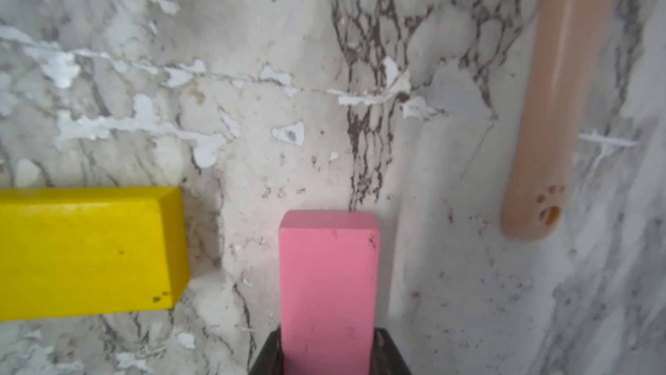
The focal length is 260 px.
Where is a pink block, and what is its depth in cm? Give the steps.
Location: (328, 242)
Opposite edges: (281, 309), (374, 309)
Size in the image = 374 - 281 = 93 px
Physical size ~ 2.9 cm
Distance from the camera = focal length * physical size / size in the image = 260 * 2.9 / 93 = 8.1 cm
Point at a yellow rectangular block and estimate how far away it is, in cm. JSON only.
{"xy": [46, 252], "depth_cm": 6.4}
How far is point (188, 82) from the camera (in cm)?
7.3
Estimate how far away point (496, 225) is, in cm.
10.2
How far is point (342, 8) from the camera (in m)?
0.075
